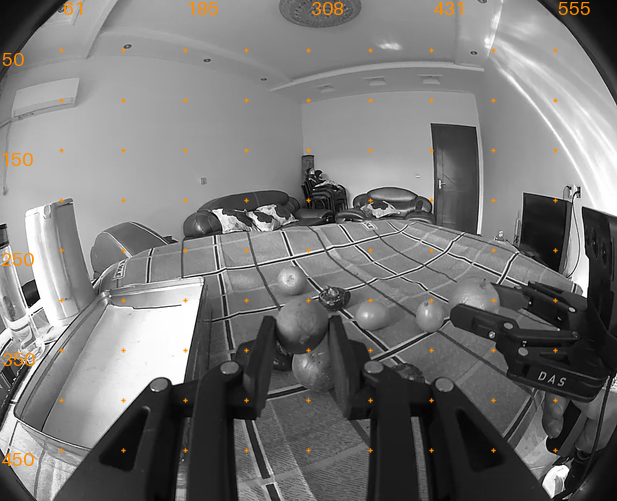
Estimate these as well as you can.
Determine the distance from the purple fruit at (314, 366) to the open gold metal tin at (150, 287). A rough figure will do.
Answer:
roughly 288 millimetres
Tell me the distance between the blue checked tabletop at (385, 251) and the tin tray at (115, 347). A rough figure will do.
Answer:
roughly 545 millimetres
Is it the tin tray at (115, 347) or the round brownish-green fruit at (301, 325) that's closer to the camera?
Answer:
the round brownish-green fruit
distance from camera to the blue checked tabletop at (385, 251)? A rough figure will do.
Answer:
roughly 517 millimetres
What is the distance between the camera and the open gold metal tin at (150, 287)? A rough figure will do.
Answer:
roughly 314 millimetres
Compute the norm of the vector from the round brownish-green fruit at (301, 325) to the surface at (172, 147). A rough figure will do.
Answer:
roughly 2979 millimetres
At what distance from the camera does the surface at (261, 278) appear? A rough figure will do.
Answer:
roughly 428 millimetres
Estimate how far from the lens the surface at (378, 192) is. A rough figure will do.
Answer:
roughly 3767 millimetres
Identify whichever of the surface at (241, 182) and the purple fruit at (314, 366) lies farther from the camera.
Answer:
the surface at (241, 182)
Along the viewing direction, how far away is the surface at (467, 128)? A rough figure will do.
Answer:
roughly 2908 millimetres
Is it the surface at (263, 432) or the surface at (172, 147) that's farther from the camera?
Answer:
the surface at (172, 147)
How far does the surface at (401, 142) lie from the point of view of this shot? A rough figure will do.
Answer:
roughly 3598 millimetres
